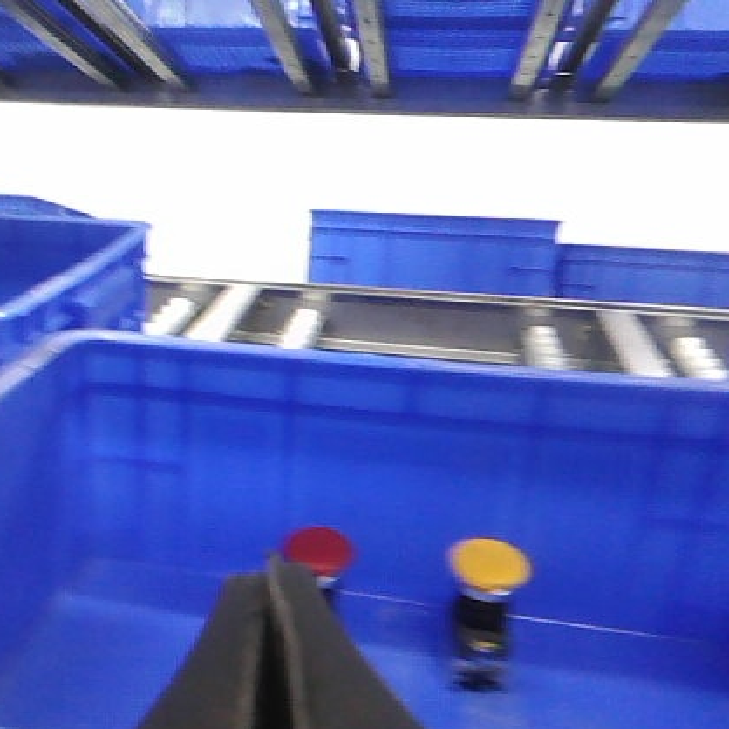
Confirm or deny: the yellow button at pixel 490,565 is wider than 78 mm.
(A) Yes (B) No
(B) No
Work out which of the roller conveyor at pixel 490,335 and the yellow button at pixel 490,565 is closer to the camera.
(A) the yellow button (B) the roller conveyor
(A) the yellow button
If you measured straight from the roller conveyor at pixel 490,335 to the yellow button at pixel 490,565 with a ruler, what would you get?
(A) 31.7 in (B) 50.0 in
(A) 31.7 in
